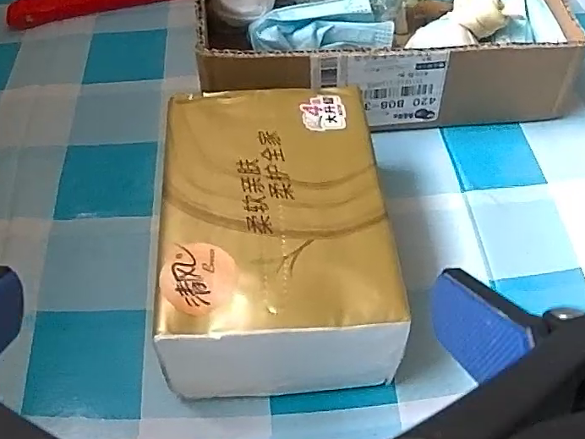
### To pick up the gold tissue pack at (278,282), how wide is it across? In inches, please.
Roughly 3.7 inches.

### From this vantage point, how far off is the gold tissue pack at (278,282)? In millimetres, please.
Roughly 230 millimetres.

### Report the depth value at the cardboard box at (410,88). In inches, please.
Roughly 13.3 inches.

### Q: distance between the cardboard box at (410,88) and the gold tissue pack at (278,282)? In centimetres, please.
Roughly 15.7 centimetres.

